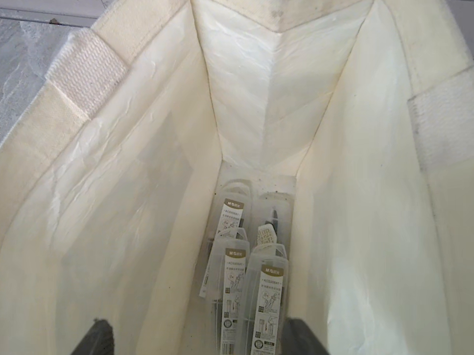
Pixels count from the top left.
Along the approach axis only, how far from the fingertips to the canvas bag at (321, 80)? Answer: Approximately 7.6 inches
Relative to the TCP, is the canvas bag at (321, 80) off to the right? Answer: Yes
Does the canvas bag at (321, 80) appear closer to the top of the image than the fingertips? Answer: Yes
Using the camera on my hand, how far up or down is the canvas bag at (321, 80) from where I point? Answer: Up: 0.6 inches
